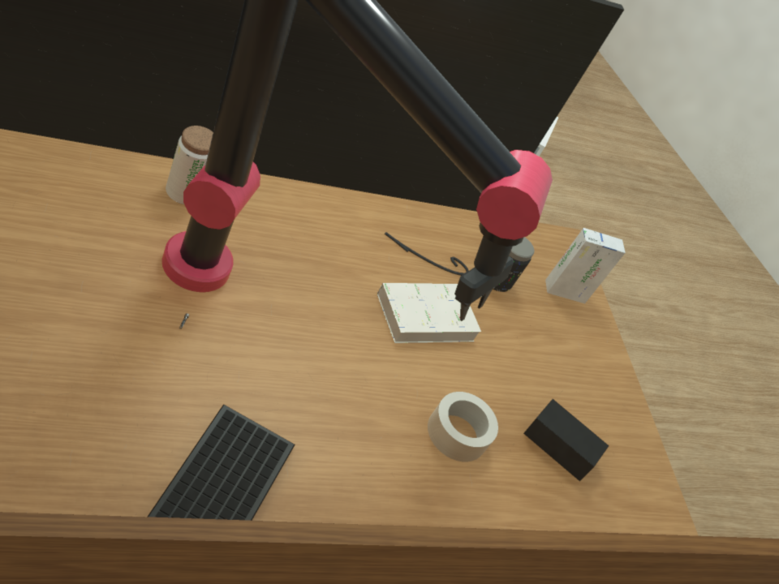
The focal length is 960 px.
range to the box seen at (566,440):
5.5 ft
camera depth of the spot at (234,486):
4.6 ft
Euclidean distance the spot at (759,337) to the box seen at (566,440):
7.8 ft
